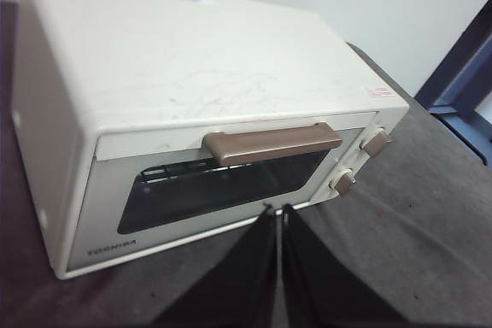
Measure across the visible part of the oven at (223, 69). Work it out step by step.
Actual size ≈ 38.5 cm
Edge pixels: (16, 130), (337, 36)
Size in the image = √((337 − 16)² + (130 − 36)²) = 334 px
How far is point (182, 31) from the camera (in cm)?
35.3
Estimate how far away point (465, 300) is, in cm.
56.2
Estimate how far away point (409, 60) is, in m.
1.505
